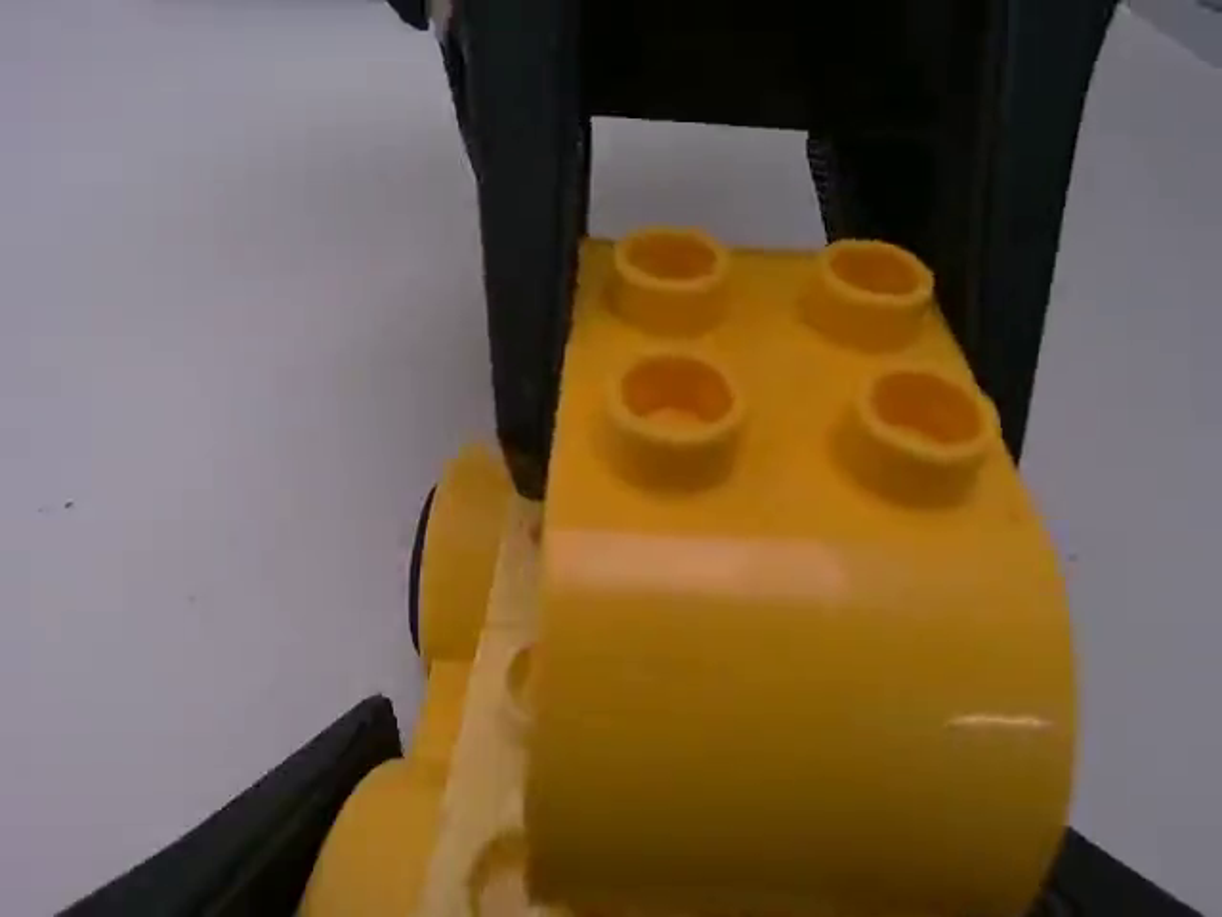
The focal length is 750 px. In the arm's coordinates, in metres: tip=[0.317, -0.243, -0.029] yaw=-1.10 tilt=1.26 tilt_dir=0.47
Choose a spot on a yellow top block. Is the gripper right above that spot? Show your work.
Yellow top block: pixel (793, 709)
Spot straight below the gripper: (631, 736)
Offset right in the image ≈ 0.010 m
Offset up in the image ≈ -0.023 m (measured parallel to the ground, though from here the point appears above the landing spot)
Image right, in the arm's axes = (cos(yaw), sin(yaw)) = (cos(-1.10), sin(-1.10)) = (0.454, -0.891)
Image up, in the arm's axes = (-sin(yaw), cos(yaw)) = (0.891, 0.454)
Move = offset right × image right + offset up × image up = 0.010 × (0.454, -0.891) + (-0.023) × (0.891, 0.454) = (-0.016, -0.019) m
Goal = tip + move = (0.317, -0.243) + (-0.016, -0.019) = (0.301, -0.262) m
Length of the move = √((-0.016)² + (-0.019)²) = 0.025 m
Lined up (within 0.02 m)? 0.025 ≥ 0.02, so no
